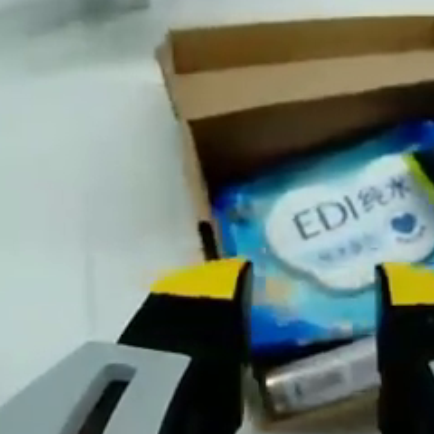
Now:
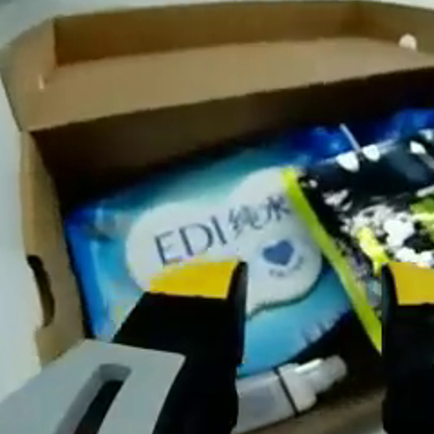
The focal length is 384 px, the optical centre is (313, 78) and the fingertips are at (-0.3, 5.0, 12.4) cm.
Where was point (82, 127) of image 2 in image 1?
[238, 116]
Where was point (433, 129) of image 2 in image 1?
out of view
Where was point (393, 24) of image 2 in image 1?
out of view
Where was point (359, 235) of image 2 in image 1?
out of view
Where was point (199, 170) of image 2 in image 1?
[329, 158]
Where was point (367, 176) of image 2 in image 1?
out of view
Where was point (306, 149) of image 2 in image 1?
[418, 138]
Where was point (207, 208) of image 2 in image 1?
[339, 189]
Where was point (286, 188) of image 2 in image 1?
[408, 169]
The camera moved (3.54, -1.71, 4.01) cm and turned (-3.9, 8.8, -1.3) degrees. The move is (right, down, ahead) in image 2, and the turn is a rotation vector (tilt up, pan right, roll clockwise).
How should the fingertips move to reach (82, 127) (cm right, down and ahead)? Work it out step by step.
In image 1: (238, 116)
Lens distortion: too large to triangulate
Estimated depth ≈ 15.3 cm
Right of the camera ≈ -10.7 cm
Down from the camera ≈ 2.2 cm
From the fingertips = (right, down, depth) - fingertips = (-10.7, 2.2, 15.3) - (-0.3, 5.0, 12.4) = (-10.4, -2.8, 2.9) cm
Between the fingers? no
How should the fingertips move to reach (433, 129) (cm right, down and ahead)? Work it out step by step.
In image 1: out of view, so can't triangulate
Estimated depth ≈ 24.8 cm
Right of the camera ≈ 8.1 cm
Down from the camera ≈ 3.4 cm
From the fingertips = (right, down, depth) - fingertips = (8.1, 3.4, 24.8) - (-0.3, 5.0, 12.4) = (8.4, -1.6, 12.4) cm
Between the fingers? no
